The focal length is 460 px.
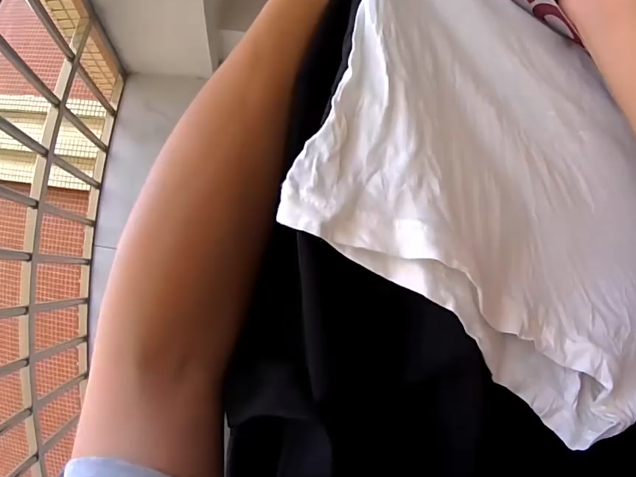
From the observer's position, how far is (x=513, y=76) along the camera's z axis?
8.57 inches

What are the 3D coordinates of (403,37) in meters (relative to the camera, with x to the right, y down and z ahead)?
(0.037, -0.097, 0.201)

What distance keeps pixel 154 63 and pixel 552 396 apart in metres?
1.366

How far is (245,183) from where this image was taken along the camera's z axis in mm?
208

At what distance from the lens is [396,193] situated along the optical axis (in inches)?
6.86

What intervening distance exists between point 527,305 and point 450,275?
0.047 m

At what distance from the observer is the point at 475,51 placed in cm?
22.2

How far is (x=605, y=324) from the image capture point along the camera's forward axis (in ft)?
0.609

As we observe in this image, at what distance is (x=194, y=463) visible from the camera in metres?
0.163

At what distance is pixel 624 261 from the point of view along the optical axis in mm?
200

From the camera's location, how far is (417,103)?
0.615 ft

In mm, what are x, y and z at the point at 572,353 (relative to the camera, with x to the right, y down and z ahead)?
(114, 54, 180)

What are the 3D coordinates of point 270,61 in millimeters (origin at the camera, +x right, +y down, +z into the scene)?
(-28, -91, 226)

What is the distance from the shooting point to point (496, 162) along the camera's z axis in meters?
0.203
